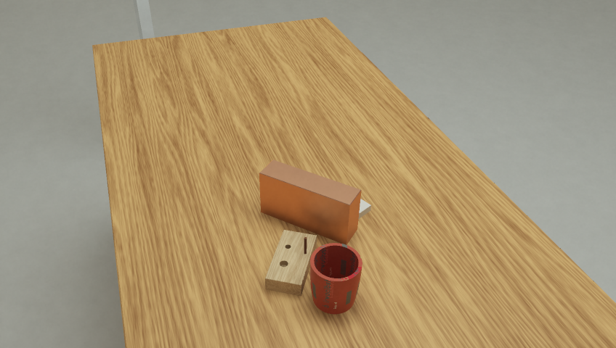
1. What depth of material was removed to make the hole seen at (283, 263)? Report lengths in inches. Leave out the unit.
0.4
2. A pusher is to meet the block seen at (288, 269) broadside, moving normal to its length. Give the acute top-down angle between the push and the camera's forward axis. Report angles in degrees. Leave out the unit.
77
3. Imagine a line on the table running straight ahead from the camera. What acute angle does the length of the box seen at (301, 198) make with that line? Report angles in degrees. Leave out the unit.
62
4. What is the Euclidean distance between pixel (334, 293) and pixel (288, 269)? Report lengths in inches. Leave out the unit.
3.7
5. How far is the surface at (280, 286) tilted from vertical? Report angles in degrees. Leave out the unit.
0
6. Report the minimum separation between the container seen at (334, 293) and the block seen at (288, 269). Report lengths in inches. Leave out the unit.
0.5
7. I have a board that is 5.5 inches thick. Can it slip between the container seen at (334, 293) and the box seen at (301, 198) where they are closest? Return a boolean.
false
